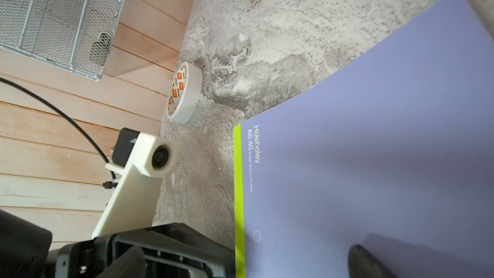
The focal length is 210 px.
Q1. Distance from the end of the fingers to the tape roll at [184, 95], please. [metres] Digits only.
A1. 0.260

Q2. Distance from the end of the fingers to the cover at [384, 148], please. [metres] Digits only.
A2. 0.077

